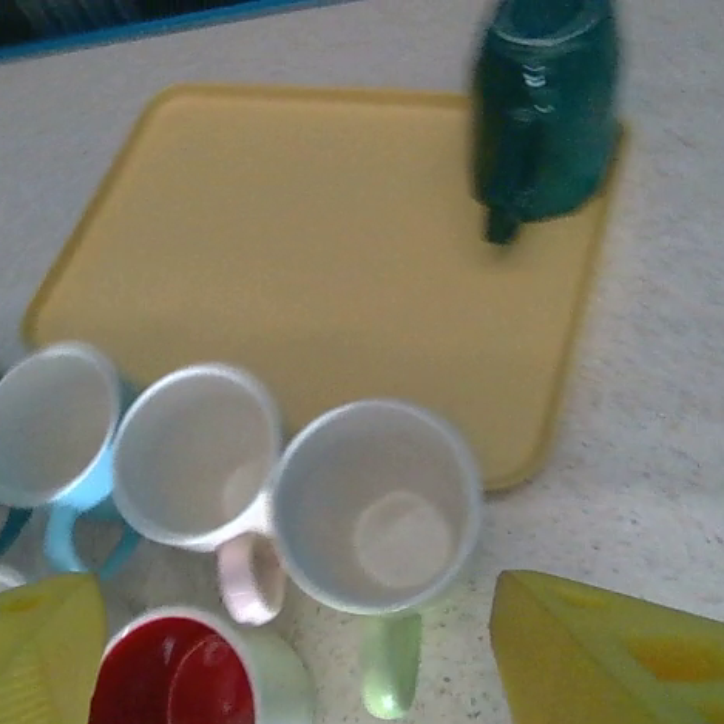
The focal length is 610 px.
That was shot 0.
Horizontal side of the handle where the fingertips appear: right
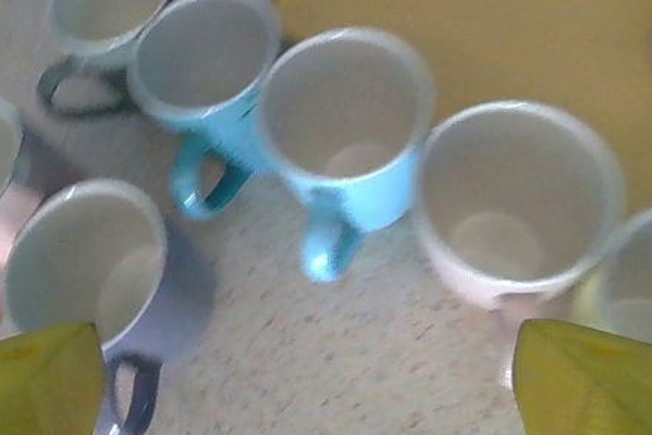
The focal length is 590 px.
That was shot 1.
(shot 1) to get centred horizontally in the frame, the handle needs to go right.
